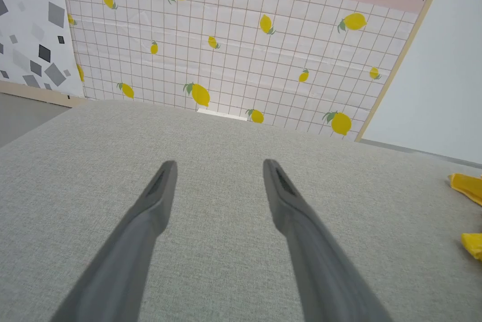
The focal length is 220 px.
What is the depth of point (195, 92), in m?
0.929
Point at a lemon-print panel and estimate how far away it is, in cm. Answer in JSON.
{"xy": [240, 56], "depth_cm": 81.7}
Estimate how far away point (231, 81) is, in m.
0.872
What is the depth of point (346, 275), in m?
0.056
